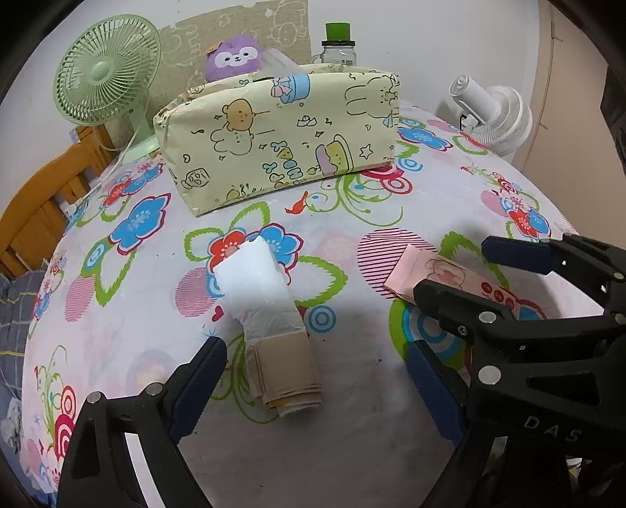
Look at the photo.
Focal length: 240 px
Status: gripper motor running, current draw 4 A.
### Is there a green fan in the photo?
Yes, a pale green fan stands at the back left.

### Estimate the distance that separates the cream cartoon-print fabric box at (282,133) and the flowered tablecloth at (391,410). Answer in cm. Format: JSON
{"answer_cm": 18.7}

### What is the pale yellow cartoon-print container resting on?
It is resting on a table covered with a flowered tablecloth.

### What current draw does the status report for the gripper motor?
4 A

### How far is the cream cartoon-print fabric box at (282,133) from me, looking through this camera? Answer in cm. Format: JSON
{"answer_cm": 15.3}

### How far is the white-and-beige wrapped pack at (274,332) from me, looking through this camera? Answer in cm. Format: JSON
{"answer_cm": 11.1}

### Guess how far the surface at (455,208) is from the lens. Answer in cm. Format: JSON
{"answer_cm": 17.9}

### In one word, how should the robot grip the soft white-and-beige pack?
Gently

